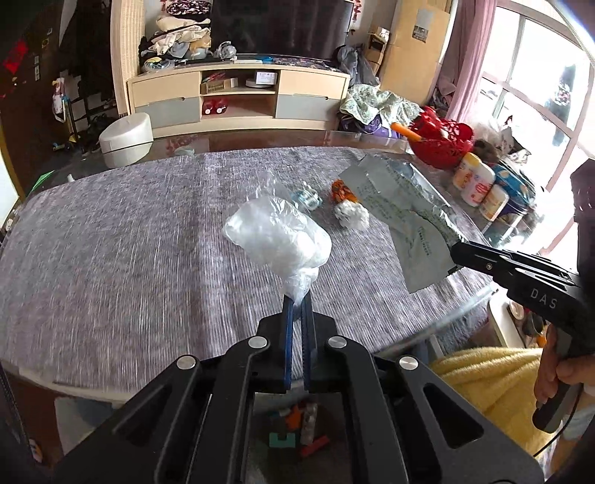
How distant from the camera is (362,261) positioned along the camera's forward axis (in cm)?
27.7

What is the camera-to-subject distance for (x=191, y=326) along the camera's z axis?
0.631 ft

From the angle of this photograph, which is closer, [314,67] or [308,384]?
[308,384]

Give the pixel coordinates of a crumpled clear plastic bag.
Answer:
(277, 236)

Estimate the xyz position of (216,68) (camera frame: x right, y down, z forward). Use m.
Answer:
(-0.506, -1.065, 1.064)

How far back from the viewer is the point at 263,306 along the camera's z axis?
220mm

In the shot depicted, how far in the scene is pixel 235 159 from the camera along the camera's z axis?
1.291 feet

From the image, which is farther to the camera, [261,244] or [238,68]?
[238,68]

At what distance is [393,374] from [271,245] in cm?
7.4

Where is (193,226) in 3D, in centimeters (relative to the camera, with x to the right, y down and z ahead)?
(-13.5, -1.7, 27.5)

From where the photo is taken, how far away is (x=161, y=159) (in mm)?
373

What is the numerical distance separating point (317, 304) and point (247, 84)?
62.27 inches

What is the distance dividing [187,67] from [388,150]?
1.345m

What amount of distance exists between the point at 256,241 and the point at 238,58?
5.717 ft

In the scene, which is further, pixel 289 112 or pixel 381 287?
pixel 289 112

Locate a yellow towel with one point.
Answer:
[491,376]

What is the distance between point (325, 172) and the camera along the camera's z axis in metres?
0.405

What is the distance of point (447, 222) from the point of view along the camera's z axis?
15.0cm

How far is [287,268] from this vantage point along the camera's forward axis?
0.354ft
